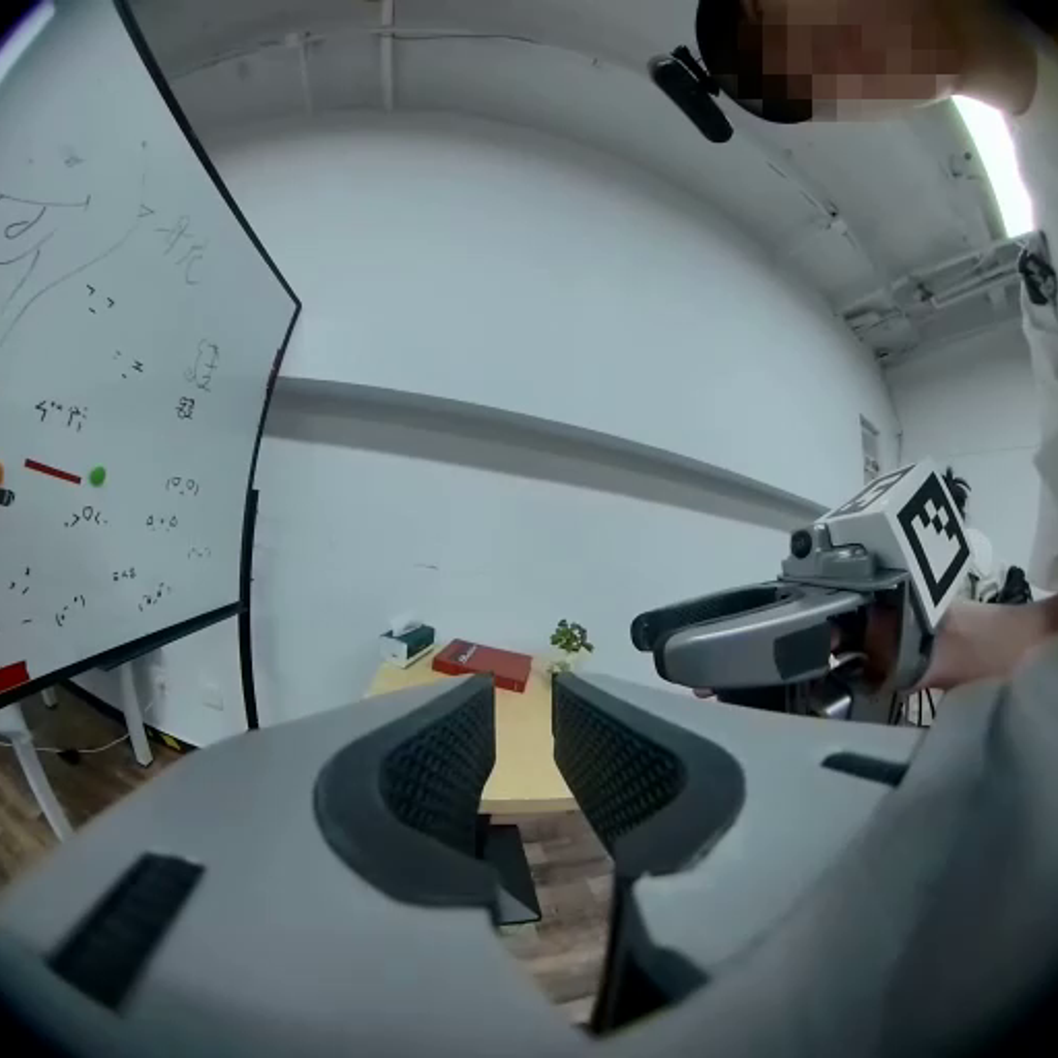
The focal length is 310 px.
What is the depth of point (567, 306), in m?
0.879
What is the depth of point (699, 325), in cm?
100.7
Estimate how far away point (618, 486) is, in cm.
108.9
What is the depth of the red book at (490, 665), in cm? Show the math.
Physical span ~ 24.6 cm
Opposite edges: (436, 654), (527, 674)
Span in pixels = sqrt((527 - 436)**2 + (674 - 654)**2) = 93 px
Distance from the camera = focal length * physical span / span in pixels = 310 * 24.6 / 93 = 82.0 cm
